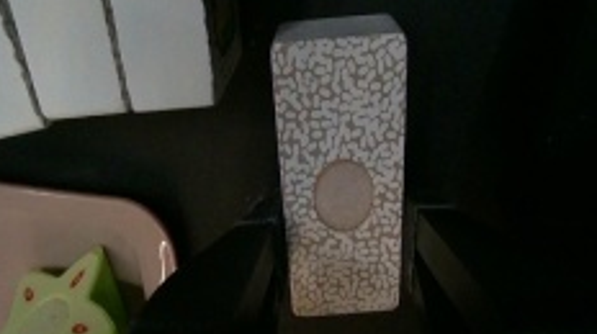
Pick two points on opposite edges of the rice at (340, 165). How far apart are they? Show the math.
True span ≈ 3.5 cm
Opposite edges: (281, 165), (402, 165)
Span in the image = 402 − 281 = 121 px
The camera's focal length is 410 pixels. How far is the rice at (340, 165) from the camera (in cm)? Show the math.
Distance from the camera = focal length × true span ÷ span in the image = 410 × 3.5 ÷ 121 = 11.9 cm
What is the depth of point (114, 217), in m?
0.14
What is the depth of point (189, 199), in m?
0.15
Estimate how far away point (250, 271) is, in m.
0.09
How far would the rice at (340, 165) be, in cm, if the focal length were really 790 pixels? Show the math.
Distance from the camera = focal length × true span ÷ span in the image = 790 × 3.5 ÷ 121 = 22.9 cm
